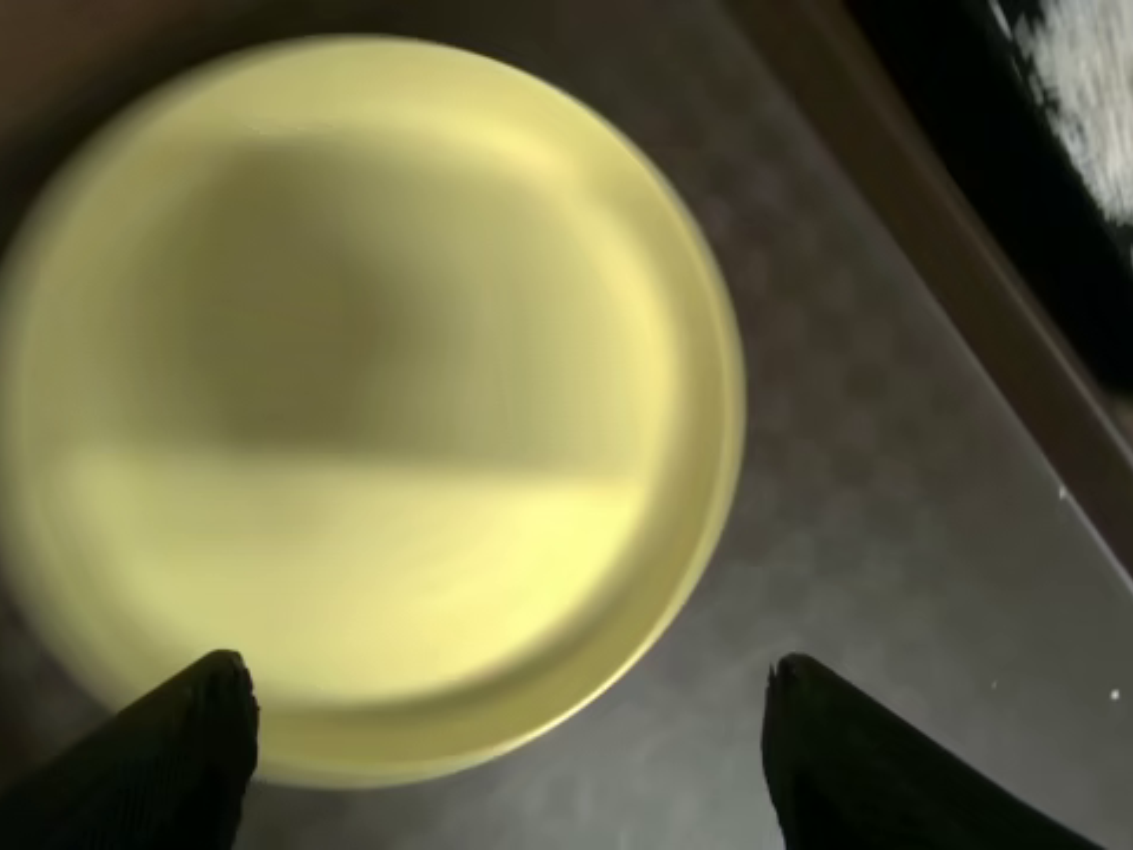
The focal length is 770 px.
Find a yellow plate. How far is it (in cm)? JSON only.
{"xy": [352, 378], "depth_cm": 21.2}
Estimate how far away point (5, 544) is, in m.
0.209
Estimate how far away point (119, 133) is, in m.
0.214
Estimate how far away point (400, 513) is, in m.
0.208
